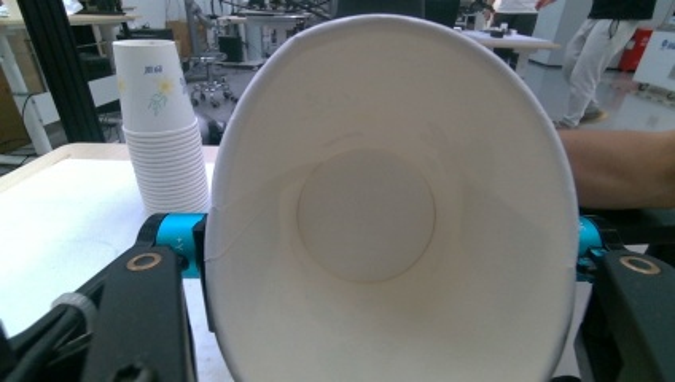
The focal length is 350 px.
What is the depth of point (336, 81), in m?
0.086
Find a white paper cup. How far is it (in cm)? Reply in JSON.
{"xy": [155, 104], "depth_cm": 32.5}
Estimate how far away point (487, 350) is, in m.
0.082
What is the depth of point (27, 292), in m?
0.282
